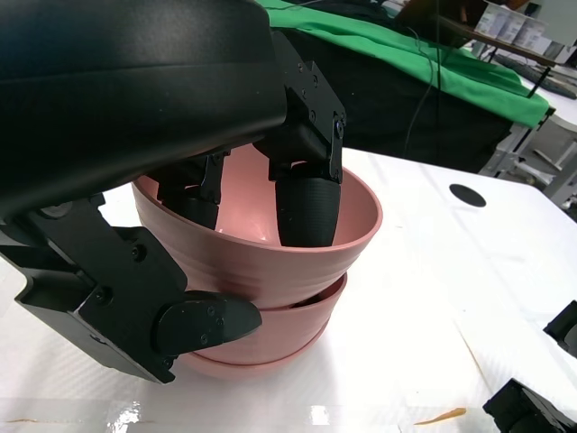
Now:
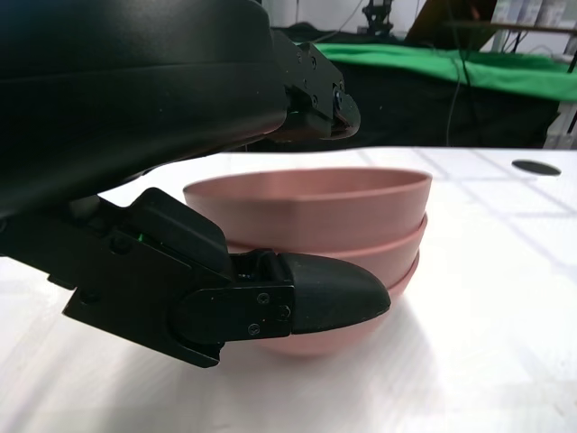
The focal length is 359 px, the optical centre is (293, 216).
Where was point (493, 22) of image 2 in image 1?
[476, 31]
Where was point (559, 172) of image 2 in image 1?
[484, 204]
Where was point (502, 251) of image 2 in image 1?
[410, 282]
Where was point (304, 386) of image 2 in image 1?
[219, 392]
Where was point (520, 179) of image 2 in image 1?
[450, 206]
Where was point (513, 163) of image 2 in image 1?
[450, 187]
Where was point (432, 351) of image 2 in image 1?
[325, 372]
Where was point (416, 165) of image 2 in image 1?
[365, 172]
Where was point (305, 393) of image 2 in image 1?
[219, 399]
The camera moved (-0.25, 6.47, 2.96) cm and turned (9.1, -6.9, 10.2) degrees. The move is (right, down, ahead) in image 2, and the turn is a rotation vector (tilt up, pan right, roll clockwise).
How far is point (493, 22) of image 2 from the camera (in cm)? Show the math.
Same point in image 1: (476, 31)
Lens distortion: small
Corrected for the turn = (476, 31) rotated by (-9.1, 6.9, -10.2) degrees = (486, 57)
Disparity in y = 57 − 22 = 35 px
Pixels from centre = 57 − 216 = -159 px
Depth = (focal length × move down − pixels from centre × move ahead) ÷ disparity = (359 × 6.47 − (-159) × 2.96) ÷ 35 = (2322.73 − (-470.64)) ÷ 35 = 2793.37 ÷ 35 = 79.8 cm
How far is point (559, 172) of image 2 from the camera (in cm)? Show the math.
Same point in image 1: (484, 204)
Lens distortion: small
Corrected for the turn = (484, 204) rotated by (-9.1, 6.9, -10.2) degrees = (543, 222)
Disparity in y = 222 − 172 = 50 px
Pixels from centre = 222 − 216 = 6 px
Depth = (focal length × move down − pixels from centre × move ahead) ÷ disparity = (359 × 6.47 − 6 × 2.96) ÷ 50 = (2322.73 − 17.76) ÷ 50 = 2304.97 ÷ 50 = 46.1 cm
